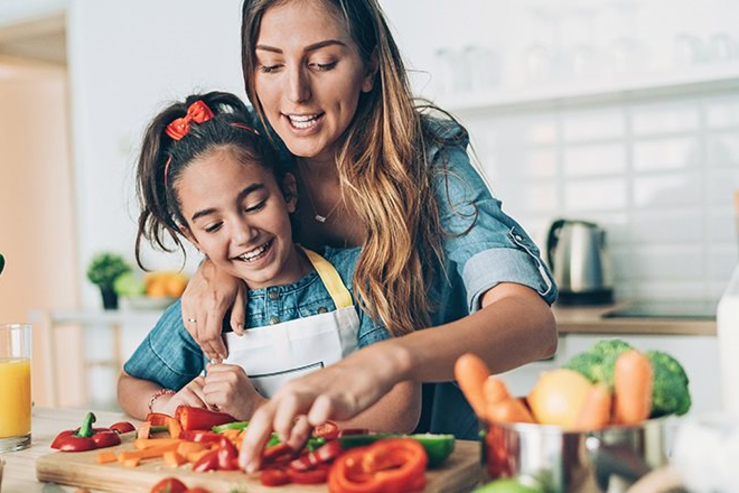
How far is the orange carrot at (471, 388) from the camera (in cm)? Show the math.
Edge pixels: (457, 360), (486, 415)
Physical size ≈ 6.4 cm
Size in the image = sqrt((486 - 457)^2 + (415 - 360)^2) = 62 px
Focal length ≈ 880 px
Distance from the camera = focal length * physical size / size in the image = 880 * 6.4 / 62 = 90.8 cm
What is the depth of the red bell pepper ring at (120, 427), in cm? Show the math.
Edge pixels: (110, 430), (133, 425)
Physical size ≈ 3.6 cm
Size in the image = sqrt((133 - 110)^2 + (430 - 425)^2) = 24 px
Distance from the camera = focal length * physical size / size in the image = 880 * 3.6 / 24 = 132.0 cm
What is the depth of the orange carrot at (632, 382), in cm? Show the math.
Edge pixels: (634, 349), (631, 425)
Physical size ≈ 7.2 cm
Size in the image = sqrt((634 - 631)^2 + (425 - 349)^2) = 76 px
Distance from the camera = focal length * physical size / size in the image = 880 * 7.2 / 76 = 83.4 cm
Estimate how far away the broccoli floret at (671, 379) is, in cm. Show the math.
Edge pixels: (665, 352), (669, 415)
Physical size ≈ 6.6 cm
Size in the image = sqrt((669 - 665)^2 + (415 - 352)^2) = 63 px
Distance from the camera = focal length * physical size / size in the image = 880 * 6.6 / 63 = 92.2 cm
